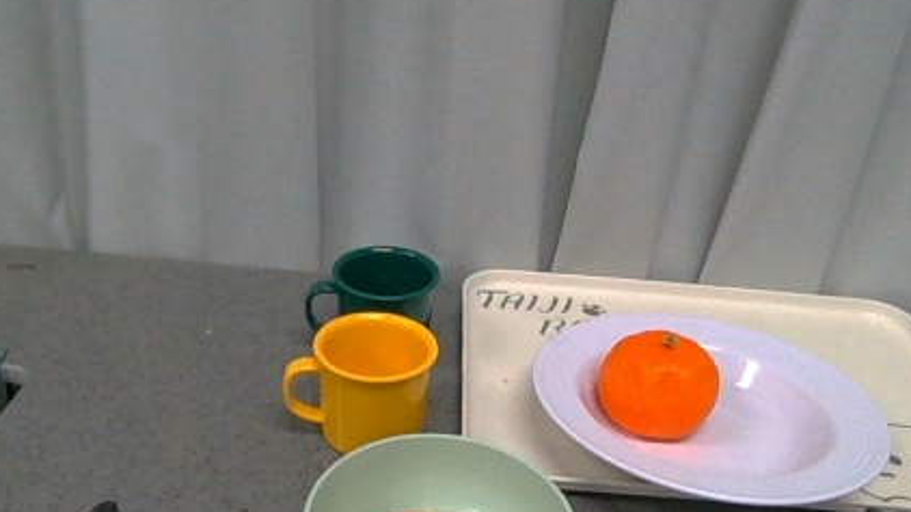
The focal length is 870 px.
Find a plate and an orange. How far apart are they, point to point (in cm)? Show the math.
Plate: pixel (793, 433), depth: about 59.1 cm
Orange: pixel (661, 385), depth: about 53.9 cm
Difference across the image: about 11.2 cm
Depth difference = 59.1 - 53.9 = 5.2 cm
Total distance = sqrt(difference across the image^2 + depth difference^2) = sqrt(11.2^2 + 5.2^2) = 12.3 cm
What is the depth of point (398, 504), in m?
0.475
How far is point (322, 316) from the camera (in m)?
0.654
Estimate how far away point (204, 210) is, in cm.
74.0
